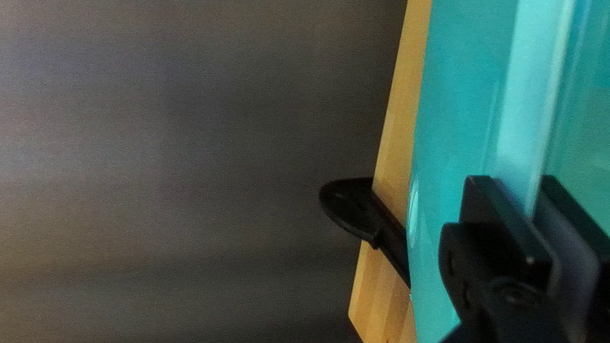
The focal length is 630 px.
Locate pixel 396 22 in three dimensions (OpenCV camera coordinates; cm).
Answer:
(9.8, -16.2, 69.3)

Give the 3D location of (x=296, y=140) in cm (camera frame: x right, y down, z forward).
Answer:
(-1.1, -3.5, 71.9)

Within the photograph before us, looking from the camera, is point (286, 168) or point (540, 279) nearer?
point (540, 279)

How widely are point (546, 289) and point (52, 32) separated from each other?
0.587m

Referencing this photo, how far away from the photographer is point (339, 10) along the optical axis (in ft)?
2.215

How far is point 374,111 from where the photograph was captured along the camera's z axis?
73.1cm

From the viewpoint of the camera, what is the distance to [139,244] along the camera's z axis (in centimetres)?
70.6

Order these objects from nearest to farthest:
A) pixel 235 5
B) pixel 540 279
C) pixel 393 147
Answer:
pixel 540 279
pixel 393 147
pixel 235 5

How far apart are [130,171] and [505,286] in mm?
600

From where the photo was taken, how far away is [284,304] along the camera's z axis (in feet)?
2.611

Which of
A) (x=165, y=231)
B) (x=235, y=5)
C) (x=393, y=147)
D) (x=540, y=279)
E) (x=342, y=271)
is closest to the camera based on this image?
(x=540, y=279)

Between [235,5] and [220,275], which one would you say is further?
[220,275]

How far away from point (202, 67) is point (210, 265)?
23.9cm

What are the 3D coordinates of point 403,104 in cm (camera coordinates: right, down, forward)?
(8.0, -5.5, 52.3)

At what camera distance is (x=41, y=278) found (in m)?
0.683

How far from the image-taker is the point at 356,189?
1.917 ft

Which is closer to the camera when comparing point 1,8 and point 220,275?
point 1,8

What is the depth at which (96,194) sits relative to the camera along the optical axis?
671 millimetres

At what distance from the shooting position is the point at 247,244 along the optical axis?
75.0 cm

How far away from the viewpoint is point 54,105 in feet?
2.056

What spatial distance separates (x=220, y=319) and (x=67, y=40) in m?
0.379

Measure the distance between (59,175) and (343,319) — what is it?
40.4 centimetres

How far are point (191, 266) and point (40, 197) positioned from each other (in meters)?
0.190
